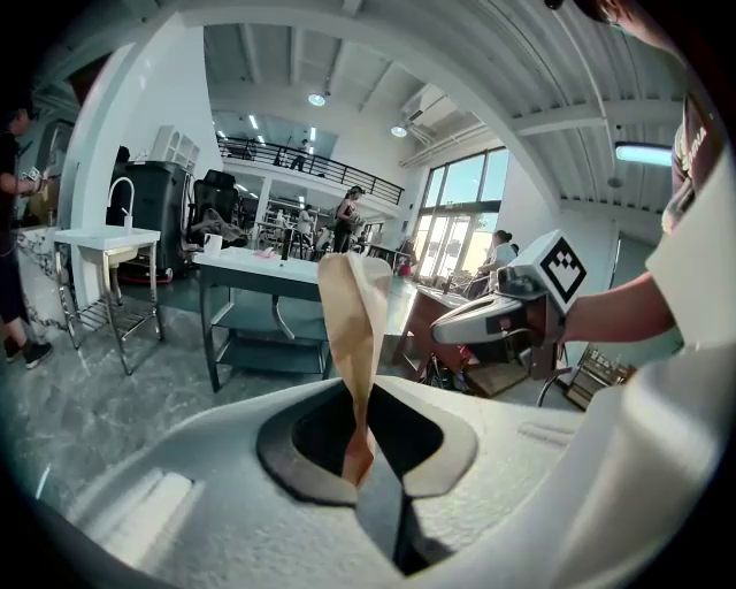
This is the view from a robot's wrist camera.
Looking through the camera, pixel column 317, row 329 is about 103 cm away.
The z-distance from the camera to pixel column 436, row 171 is 552 cm.
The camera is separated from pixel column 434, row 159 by 532 cm.
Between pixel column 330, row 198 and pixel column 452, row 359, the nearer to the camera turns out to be pixel column 452, row 359.
